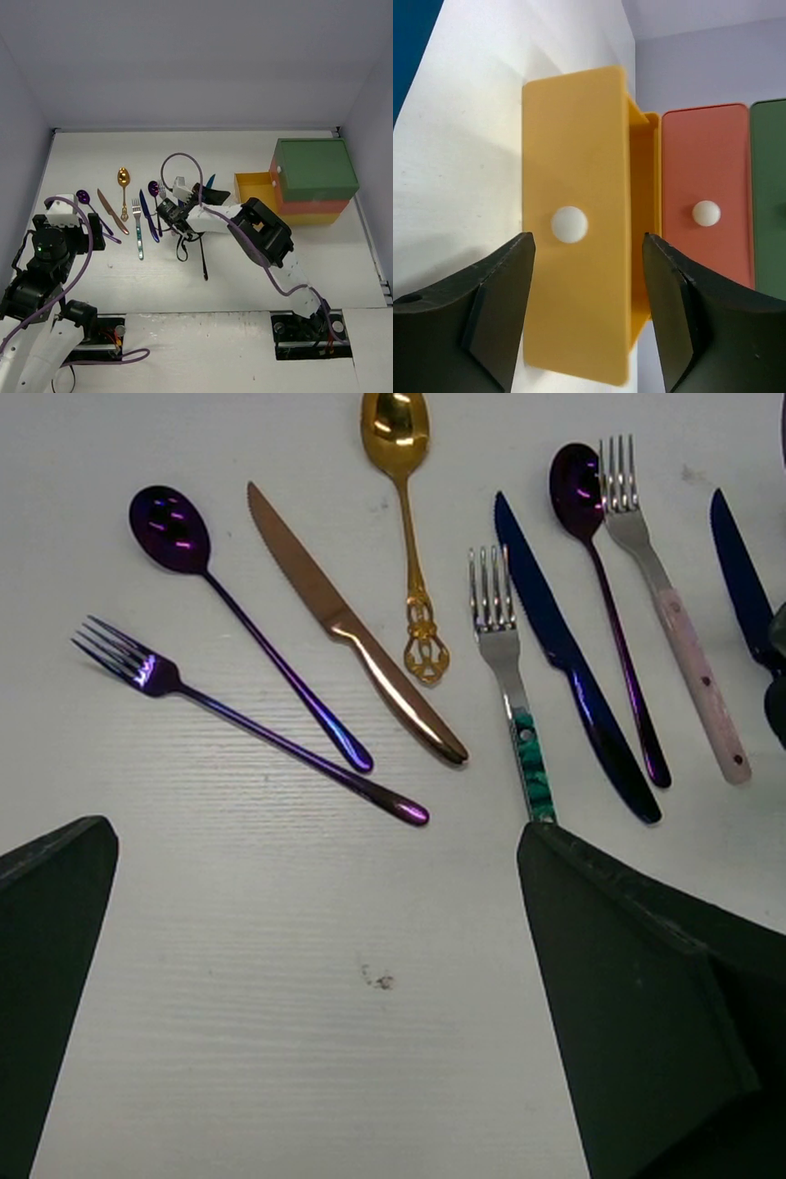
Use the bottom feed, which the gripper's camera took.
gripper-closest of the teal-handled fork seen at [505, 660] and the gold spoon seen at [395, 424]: the teal-handled fork
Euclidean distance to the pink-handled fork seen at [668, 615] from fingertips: 33 cm
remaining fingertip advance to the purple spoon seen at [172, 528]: 27 cm
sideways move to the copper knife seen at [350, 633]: 1 cm to the right
